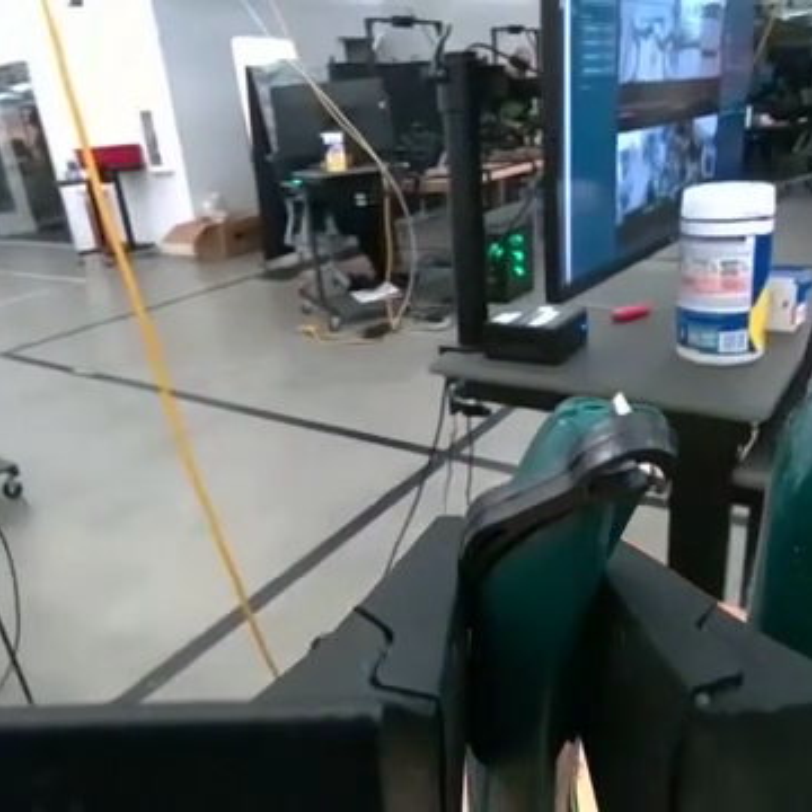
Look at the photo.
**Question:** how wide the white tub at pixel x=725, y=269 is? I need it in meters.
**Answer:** ~0.111m

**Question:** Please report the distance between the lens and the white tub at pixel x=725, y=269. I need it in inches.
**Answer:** ~35.5in

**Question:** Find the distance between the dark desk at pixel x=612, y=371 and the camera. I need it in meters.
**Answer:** ~0.974m

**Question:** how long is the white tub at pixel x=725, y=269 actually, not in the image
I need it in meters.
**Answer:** ~0.227m

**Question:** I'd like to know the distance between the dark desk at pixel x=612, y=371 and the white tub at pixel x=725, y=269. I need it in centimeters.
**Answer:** ~18.8cm

